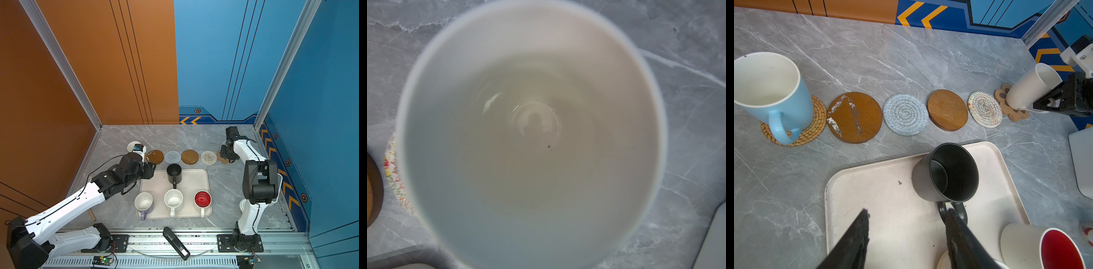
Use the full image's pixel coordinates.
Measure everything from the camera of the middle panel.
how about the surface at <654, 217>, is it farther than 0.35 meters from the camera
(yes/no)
no
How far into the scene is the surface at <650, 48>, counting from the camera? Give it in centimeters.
around 15.1 centimeters
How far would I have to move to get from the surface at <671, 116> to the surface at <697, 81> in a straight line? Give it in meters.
around 0.039 meters
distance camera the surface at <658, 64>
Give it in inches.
around 6.0 inches
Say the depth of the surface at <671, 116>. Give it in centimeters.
around 16.0 centimeters
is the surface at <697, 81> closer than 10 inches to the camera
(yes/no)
yes
